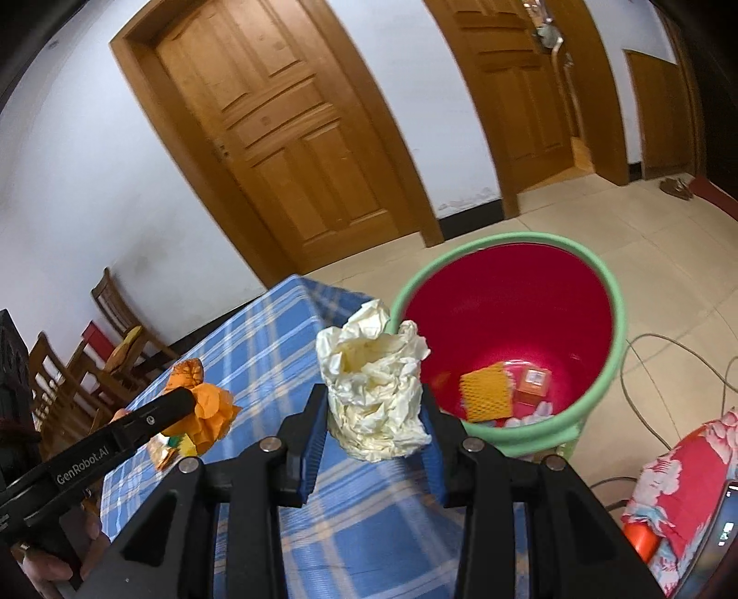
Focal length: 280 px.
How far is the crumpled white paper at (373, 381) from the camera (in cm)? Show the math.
Real size: about 3.6 cm
Endpoints: (328, 389), (420, 373)
Size in the image = sqrt((420 - 328)^2 + (389 - 373)^2) = 93 px
Depth = focal length * real size / size in the image = 280 * 3.6 / 93 = 10.8 cm
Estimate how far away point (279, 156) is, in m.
1.233
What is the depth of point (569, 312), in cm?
29.1
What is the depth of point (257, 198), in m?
1.380
